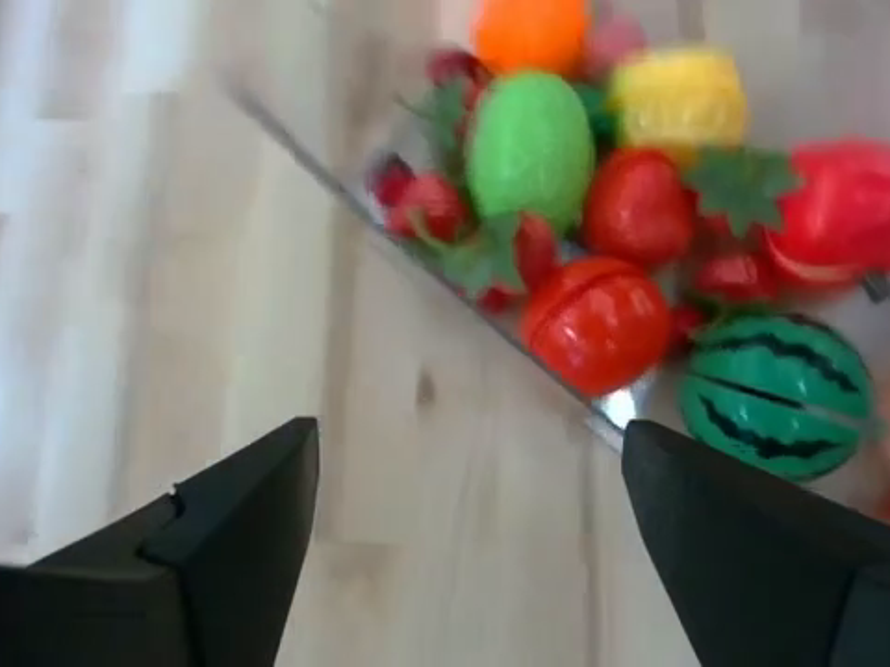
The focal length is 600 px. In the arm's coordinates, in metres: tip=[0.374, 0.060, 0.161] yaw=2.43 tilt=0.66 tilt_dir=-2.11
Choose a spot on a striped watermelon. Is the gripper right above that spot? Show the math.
Striped watermelon: pixel (775, 386)
Spot straight below the gripper: (492, 490)
Error right in the image: about 0.099 m
Error up in the image: about 0.030 m
Image right, in the arm's axes = (cos(yaw), sin(yaw)) = (cos(2.43), sin(2.43)) = (-0.757, 0.653)
Image up, in the arm's axes = (-sin(yaw), cos(yaw)) = (-0.653, -0.757)
Move = error right * image right + error up * image up = 0.099 * (-0.757, 0.653) + 0.030 * (-0.653, -0.757) = (-0.095, 0.042) m
Goal = tip + move = (0.374, 0.060) + (-0.095, 0.042) = (0.279, 0.102) m
Length of the move = sqrt((-0.095)^2 + 0.042^2) = 0.104 m
Lined up (within 0.02 m)? 0.104 >= 0.02, so no
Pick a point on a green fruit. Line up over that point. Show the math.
Green fruit: pixel (527, 145)
Spot straight below the gripper: (492, 490)
Error right in the image: about 0.019 m
Error up in the image: about 0.126 m
Image right, in the arm's axes = (cos(yaw), sin(yaw)) = (cos(2.43), sin(2.43)) = (-0.757, 0.653)
Image up, in the arm's axes = (-sin(yaw), cos(yaw)) = (-0.653, -0.757)
Move = error right * image right + error up * image up = 0.019 * (-0.757, 0.653) + 0.126 * (-0.653, -0.757) = (-0.097, -0.083) m
Goal = tip + move = (0.374, 0.060) + (-0.097, -0.083) = (0.277, -0.023) m
Length of the move = sqrt((-0.097)^2 + (-0.083)^2) = 0.128 m
Lined up already (within 0.02 m)? 0.128 >= 0.02, so no
